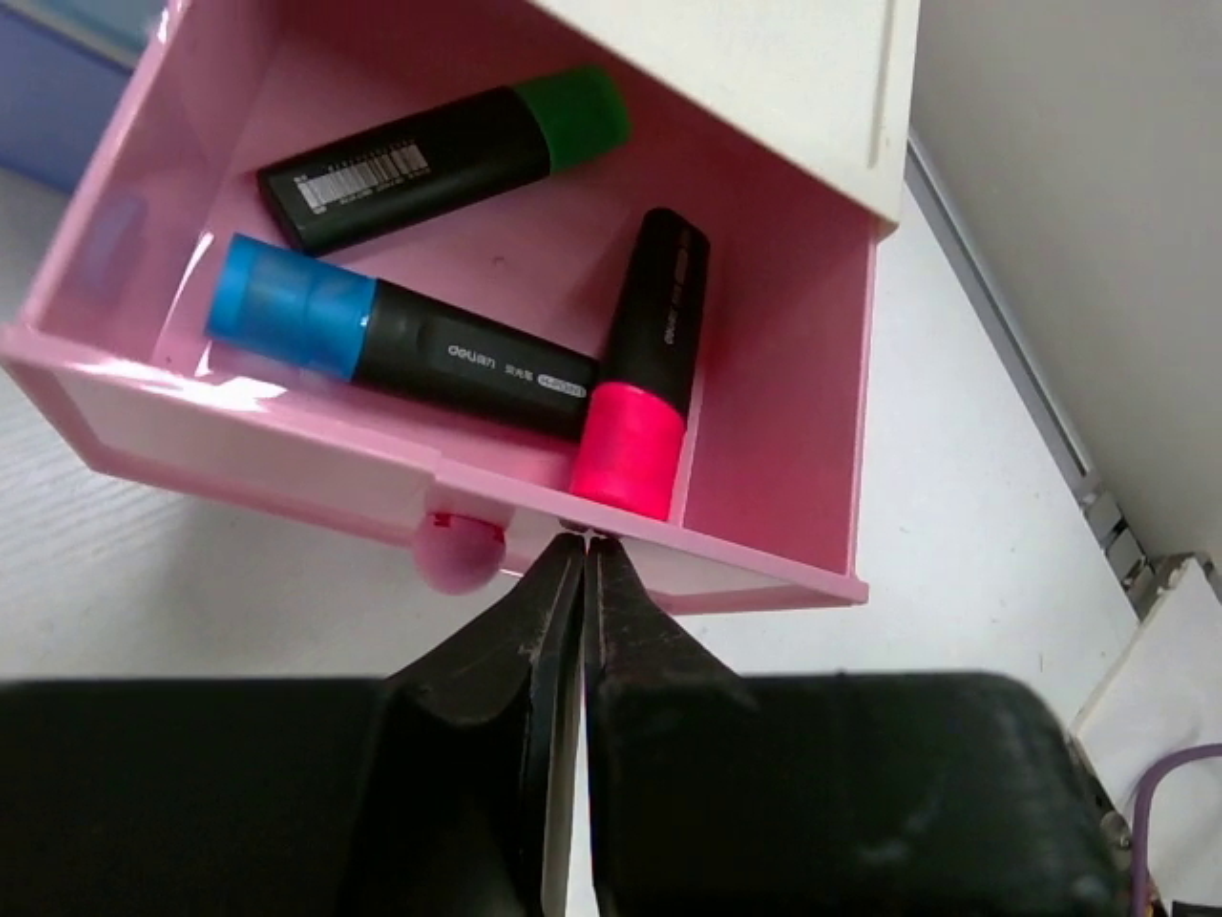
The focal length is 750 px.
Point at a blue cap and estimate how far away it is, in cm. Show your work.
Position in the image: (287, 306)
Edges: (276, 357), (308, 257)
Size in pixels = √((308 - 276)² + (357 - 257)²) = 105 px
Physical size ≈ 2.4 cm
Distance from the camera = focal length × physical size / size in pixels = 750 × 2.4 / 105 = 17.1 cm
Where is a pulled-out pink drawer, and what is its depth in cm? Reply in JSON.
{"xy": [243, 85], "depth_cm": 17.2}
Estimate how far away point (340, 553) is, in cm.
25.4
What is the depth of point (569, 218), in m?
0.220
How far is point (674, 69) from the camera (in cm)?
15.1
